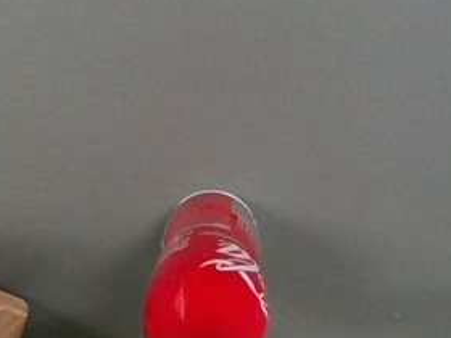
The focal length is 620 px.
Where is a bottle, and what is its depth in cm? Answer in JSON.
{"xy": [206, 311], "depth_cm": 23.4}
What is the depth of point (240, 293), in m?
0.245
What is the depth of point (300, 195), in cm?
35.5
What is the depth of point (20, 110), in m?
0.338
